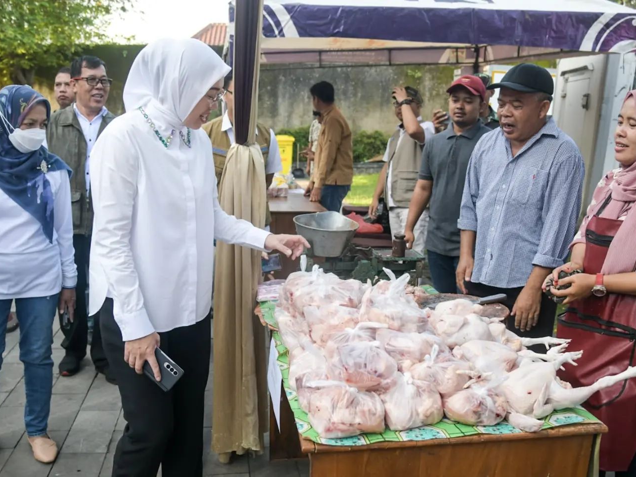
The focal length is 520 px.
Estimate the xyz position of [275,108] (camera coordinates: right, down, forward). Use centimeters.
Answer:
(-114, -349, 1396)

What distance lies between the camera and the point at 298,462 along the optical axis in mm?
2859

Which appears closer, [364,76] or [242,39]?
[242,39]

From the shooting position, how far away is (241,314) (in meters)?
2.63

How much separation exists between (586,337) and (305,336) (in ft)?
3.68

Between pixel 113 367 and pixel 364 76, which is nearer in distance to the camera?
pixel 113 367

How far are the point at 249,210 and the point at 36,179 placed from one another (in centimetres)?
106

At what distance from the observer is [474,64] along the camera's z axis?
7588 millimetres

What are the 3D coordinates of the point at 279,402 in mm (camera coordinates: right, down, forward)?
(-142, 602, 1912)

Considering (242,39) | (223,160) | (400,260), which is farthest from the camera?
(223,160)

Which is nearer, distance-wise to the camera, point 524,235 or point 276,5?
point 524,235

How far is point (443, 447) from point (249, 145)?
1.74 metres

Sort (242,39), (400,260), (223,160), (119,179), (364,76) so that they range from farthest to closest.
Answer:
(364,76) → (223,160) → (400,260) → (242,39) → (119,179)

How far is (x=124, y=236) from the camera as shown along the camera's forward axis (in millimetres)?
1773

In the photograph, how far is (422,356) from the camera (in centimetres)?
170

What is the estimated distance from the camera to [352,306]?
6.91 ft

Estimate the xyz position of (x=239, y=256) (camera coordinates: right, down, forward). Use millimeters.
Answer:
(-389, 92, 2602)

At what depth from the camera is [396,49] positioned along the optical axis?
7.96 meters

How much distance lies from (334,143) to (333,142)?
0.10ft

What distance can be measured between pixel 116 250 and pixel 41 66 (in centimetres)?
1268

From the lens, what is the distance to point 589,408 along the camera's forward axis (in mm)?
1934

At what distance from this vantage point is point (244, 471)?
279cm

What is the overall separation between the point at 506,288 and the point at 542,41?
2247 mm
